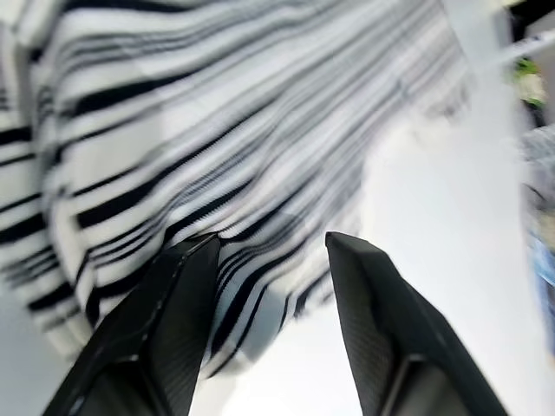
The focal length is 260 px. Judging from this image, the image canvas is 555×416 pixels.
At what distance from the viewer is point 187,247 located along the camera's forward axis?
7.2 cm

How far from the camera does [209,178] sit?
0.096m

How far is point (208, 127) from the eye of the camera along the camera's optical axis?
9.7 cm

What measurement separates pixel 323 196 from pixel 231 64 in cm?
7.5

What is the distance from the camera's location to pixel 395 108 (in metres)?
0.216

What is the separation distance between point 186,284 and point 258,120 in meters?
0.078

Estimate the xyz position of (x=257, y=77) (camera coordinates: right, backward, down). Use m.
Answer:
(-0.008, -0.112, -0.062)

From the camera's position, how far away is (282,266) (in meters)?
0.113

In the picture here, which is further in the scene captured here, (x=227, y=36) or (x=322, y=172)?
(x=322, y=172)

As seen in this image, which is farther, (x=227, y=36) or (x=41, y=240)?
(x=227, y=36)

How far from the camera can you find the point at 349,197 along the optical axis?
6.23 inches

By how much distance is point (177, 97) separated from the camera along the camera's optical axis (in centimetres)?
8.7

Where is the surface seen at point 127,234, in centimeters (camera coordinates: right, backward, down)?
(-4.2, -7.6, 0.3)

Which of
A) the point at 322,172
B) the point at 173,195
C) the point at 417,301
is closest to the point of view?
the point at 417,301

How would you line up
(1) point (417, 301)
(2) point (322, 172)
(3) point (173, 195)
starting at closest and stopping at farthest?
(1) point (417, 301)
(3) point (173, 195)
(2) point (322, 172)

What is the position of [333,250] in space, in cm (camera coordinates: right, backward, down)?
(1.9, -8.6, 0.9)

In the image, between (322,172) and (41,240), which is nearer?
(41,240)

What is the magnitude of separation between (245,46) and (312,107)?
0.048 meters

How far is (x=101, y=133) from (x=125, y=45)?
30 mm

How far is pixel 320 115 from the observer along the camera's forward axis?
14.8 cm

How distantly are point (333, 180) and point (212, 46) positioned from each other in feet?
0.284

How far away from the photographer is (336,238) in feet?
0.281
